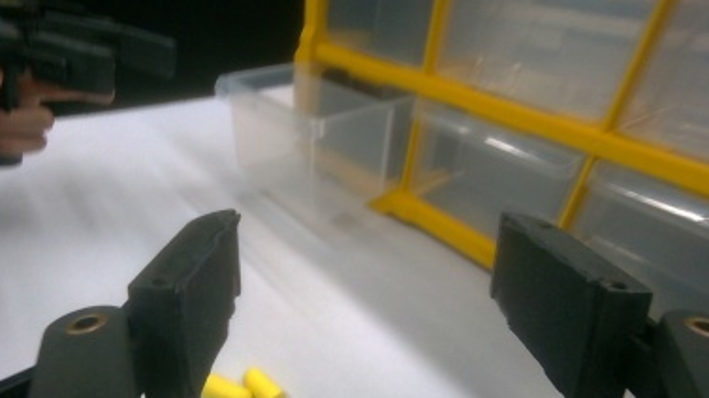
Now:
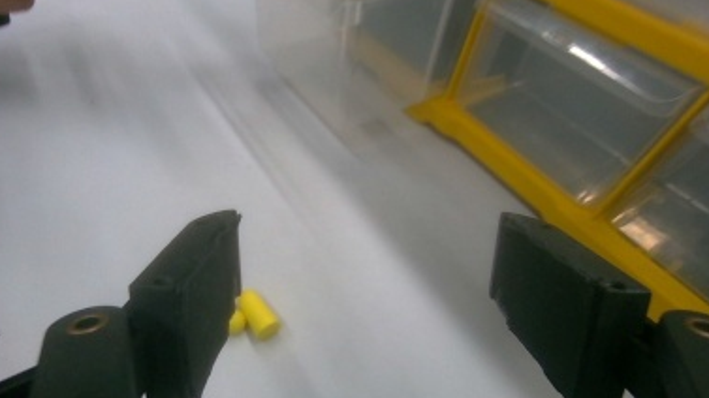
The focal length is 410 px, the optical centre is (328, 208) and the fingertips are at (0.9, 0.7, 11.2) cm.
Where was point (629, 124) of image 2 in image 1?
[545, 190]
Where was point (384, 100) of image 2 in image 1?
[348, 198]
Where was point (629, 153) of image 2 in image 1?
[552, 213]
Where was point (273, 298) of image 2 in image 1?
[275, 374]
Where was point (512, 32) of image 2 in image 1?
[443, 134]
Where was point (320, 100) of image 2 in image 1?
[295, 202]
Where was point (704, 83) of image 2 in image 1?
[586, 151]
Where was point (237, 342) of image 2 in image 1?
out of view
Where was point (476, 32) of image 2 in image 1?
[416, 137]
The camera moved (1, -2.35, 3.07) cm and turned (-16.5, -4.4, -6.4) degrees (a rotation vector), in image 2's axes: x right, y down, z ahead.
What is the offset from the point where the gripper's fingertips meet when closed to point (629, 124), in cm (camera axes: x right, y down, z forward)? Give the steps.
In image 1: (545, 190)
Lens distortion: small
With the camera's turn undone = (545, 190) rotated by (16.5, 4.4, 6.4) degrees = (607, 93)
Parallax in y = 93 - 124 = -31 px
Pixels from centre = 93 - 208 = -115 px
Depth = (focal length * move down - pixels from centre * move ahead) / parallax = (410 * (-2.35) - (-115) * 3.07) / (-31) = (-963.5 - (-353.05)) / (-31) = -610.45 / (-31) = 19.7 cm
Right of the camera ≈ 14.6 cm
Down from the camera ≈ -4.1 cm
Offset = (right, down, depth) - fingertips = (14.6, -4.1, 19.7) - (0.9, 0.7, 11.2) = (13.7, -4.8, 8.5) cm
Between the fingers? no
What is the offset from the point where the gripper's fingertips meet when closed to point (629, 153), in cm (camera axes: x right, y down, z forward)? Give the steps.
In image 1: (552, 213)
Lens distortion: small
With the camera's turn undone = (552, 213) rotated by (16.5, 4.4, 6.4) degrees = (607, 119)
Parallax in y = 119 - 153 = -34 px
Pixels from centre = 119 - 208 = -89 px
Depth = (focal length * move down - pixels from centre * move ahead) / parallax = (410 * (-2.35) - (-89) * 3.07) / (-34) = (-963.5 - (-273.23)) / (-34) = -690.27 / (-34) = 20.3 cm
Right of the camera = (x - centre x) * depth / focal length = (629 - 328) * 20.3 / 410 = 14.9 cm
Down from the camera = (y - centre y) * depth / focal length = (153 - 208) * 20.3 / 410 = -2.7 cm
Offset = (right, down, depth) - fingertips = (14.9, -2.7, 20.3) - (0.9, 0.7, 11.2) = (14.0, -3.4, 9.1) cm
Between the fingers? no
